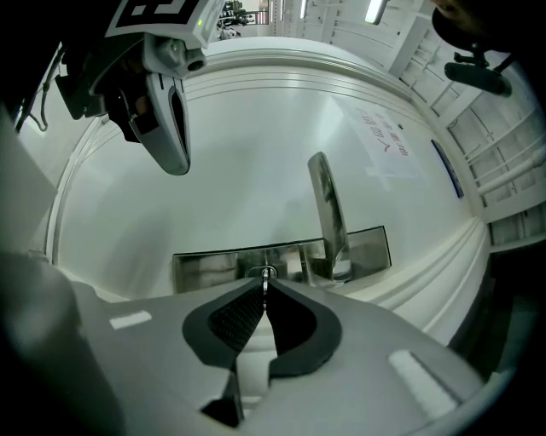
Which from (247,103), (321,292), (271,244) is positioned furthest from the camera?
(247,103)

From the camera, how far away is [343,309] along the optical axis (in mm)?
50

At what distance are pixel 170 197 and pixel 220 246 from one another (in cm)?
12.8

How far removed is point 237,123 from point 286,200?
202 millimetres

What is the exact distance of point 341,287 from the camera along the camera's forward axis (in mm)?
147

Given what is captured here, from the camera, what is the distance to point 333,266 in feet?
0.344

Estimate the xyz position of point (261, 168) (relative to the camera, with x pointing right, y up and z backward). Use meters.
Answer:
(-0.016, 0.076, -0.203)

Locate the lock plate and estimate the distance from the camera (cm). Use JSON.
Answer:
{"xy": [209, 266], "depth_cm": 15.0}

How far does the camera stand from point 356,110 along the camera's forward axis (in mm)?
273

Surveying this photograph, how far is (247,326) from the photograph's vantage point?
0.072 metres

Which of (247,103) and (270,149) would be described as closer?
(270,149)

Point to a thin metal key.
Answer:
(265, 289)

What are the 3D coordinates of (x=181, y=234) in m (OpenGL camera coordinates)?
(-0.135, -0.031, -0.168)

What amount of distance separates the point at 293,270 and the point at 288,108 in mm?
342

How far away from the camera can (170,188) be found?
0.189 m

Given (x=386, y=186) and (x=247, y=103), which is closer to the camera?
(x=386, y=186)

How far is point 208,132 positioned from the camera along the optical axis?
228 millimetres

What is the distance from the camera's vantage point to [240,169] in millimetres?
201

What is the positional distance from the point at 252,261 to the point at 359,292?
153 mm

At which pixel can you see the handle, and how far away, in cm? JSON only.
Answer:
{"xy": [328, 214], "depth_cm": 11.5}
